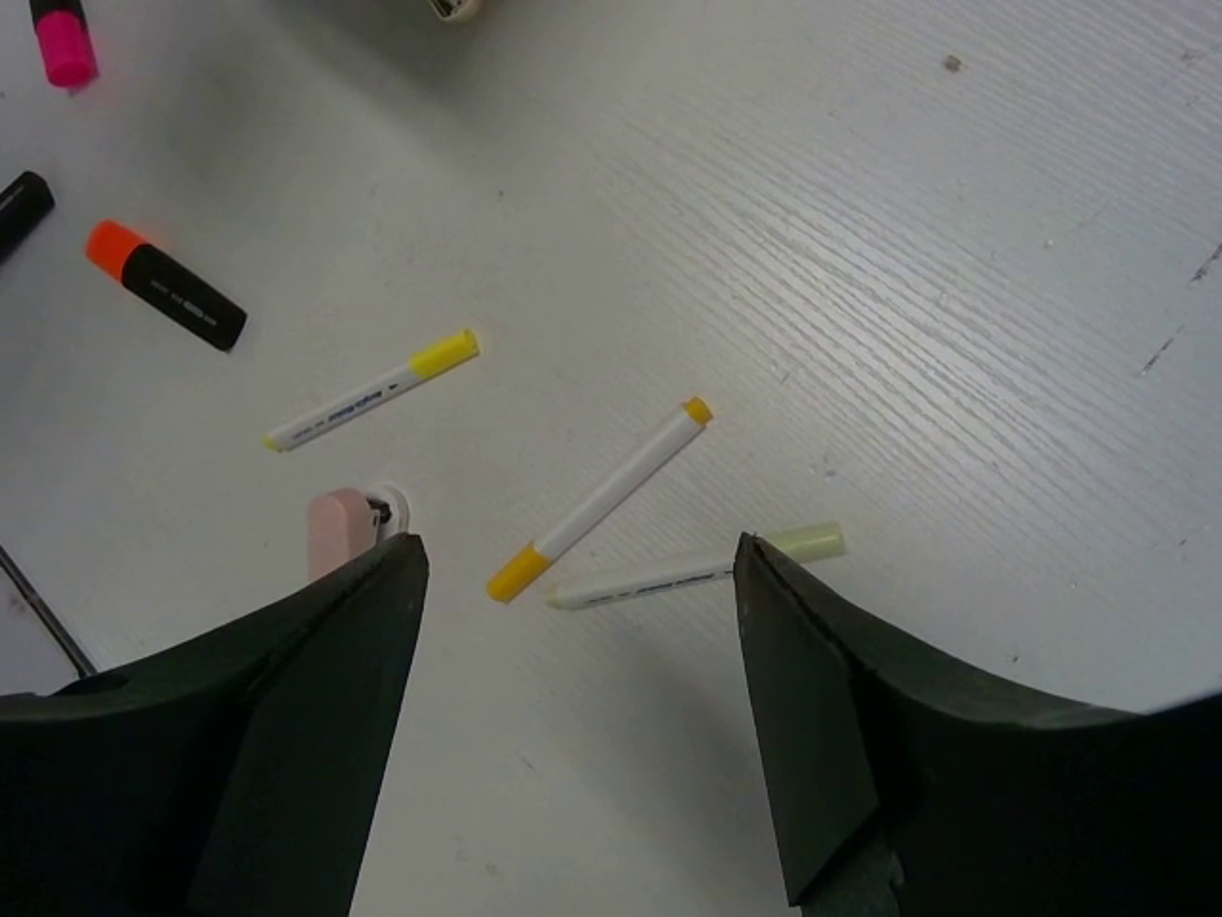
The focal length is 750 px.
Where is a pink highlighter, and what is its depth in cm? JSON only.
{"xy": [73, 42], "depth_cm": 41.3}
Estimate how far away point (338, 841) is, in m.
0.106
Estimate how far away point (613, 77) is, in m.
0.316
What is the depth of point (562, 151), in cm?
32.3
